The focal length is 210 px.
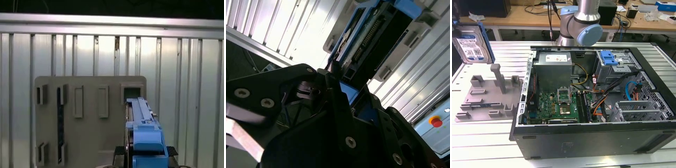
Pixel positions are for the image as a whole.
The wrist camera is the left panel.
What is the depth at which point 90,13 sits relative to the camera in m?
1.212

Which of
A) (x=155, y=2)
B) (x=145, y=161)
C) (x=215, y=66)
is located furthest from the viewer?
(x=155, y=2)

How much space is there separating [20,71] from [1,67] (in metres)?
0.037

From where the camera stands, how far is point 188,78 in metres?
0.393

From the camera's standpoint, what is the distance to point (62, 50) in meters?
0.400

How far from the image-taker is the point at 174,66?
391mm

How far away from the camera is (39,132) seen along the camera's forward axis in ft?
1.327

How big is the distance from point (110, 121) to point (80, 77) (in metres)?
0.100

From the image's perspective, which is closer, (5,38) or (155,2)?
(5,38)

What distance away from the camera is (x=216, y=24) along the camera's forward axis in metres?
0.377

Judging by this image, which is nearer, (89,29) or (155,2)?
(89,29)

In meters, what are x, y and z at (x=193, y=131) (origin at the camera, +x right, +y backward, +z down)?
(0.160, -0.399, 0.094)

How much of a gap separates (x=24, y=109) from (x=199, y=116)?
0.338m

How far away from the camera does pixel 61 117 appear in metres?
0.393

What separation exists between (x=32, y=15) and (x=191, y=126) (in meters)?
0.371

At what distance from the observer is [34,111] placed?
41.1 centimetres

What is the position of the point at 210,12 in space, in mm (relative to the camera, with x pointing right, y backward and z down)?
(584, -1173, -425)

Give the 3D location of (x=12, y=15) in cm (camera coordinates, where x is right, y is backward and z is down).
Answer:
(-18.5, -39.9, -12.8)

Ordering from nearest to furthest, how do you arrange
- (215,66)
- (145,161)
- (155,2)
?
(145,161) → (215,66) → (155,2)

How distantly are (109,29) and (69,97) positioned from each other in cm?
14.8

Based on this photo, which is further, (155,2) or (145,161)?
(155,2)

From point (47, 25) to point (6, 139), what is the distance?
23.2cm

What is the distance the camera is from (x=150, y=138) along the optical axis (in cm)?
12.4
